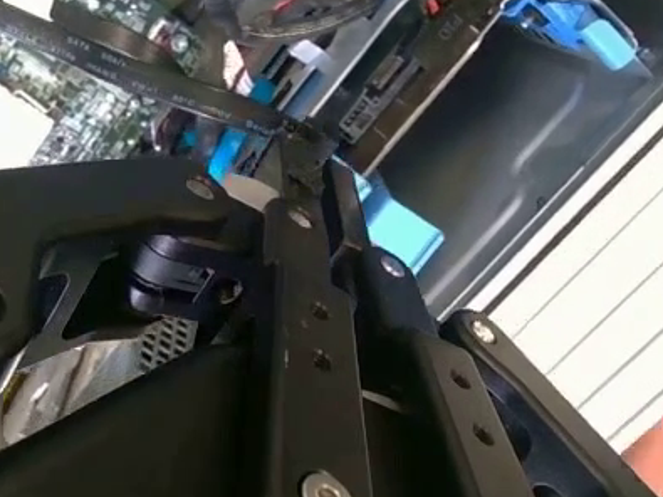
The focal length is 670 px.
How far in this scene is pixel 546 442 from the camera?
0.104 metres

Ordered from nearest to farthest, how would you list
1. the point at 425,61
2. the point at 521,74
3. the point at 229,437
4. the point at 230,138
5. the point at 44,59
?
the point at 229,437 < the point at 425,61 < the point at 230,138 < the point at 521,74 < the point at 44,59

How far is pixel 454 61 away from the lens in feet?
0.591

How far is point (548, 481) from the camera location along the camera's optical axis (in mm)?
103

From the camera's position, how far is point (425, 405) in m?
0.089

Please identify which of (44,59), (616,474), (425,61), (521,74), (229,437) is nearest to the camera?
(229,437)

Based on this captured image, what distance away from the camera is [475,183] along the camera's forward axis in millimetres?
236

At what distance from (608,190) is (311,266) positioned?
118 millimetres

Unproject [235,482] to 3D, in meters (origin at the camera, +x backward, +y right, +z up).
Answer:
(-0.071, -0.010, -0.025)

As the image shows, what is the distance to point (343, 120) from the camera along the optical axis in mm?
185

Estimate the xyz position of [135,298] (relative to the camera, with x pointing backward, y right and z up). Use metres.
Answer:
(-0.103, -0.031, -0.008)

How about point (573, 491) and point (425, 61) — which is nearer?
point (573, 491)

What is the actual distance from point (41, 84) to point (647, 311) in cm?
37.7

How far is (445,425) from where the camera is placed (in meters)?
0.084

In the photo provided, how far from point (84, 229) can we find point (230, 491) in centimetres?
3.9

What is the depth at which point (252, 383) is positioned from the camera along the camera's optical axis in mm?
82

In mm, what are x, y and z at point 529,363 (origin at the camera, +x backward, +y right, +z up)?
(-116, 33, -19)

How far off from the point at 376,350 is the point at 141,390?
0.043m

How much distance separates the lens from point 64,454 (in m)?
0.064

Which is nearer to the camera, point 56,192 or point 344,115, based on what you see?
point 56,192

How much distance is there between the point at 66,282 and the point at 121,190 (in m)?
0.016

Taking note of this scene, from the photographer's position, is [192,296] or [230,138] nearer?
[192,296]
